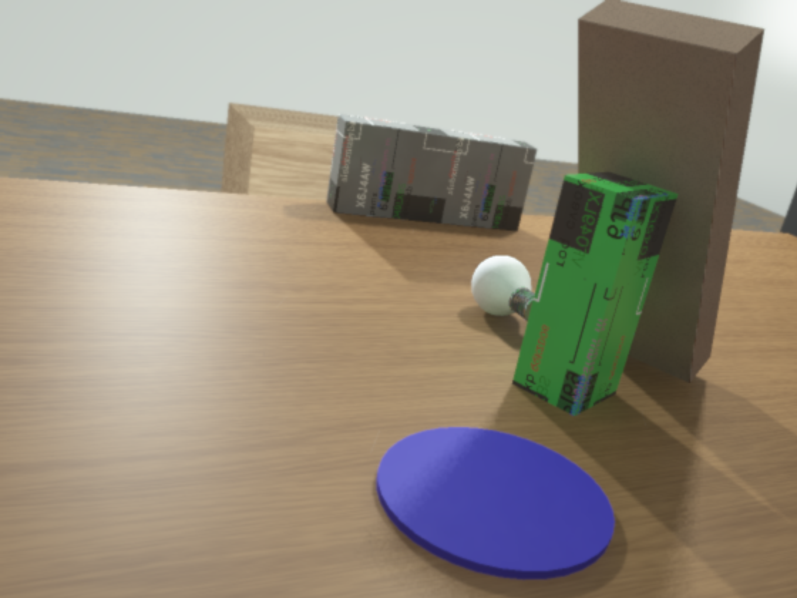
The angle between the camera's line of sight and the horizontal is 21 degrees.
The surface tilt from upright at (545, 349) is 0 degrees.
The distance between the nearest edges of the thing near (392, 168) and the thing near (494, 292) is 0.179 m.
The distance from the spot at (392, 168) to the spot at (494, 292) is 0.216 m.
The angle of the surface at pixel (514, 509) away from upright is 90 degrees.
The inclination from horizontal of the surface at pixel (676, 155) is 63 degrees.
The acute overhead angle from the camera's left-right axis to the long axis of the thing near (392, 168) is 15 degrees.
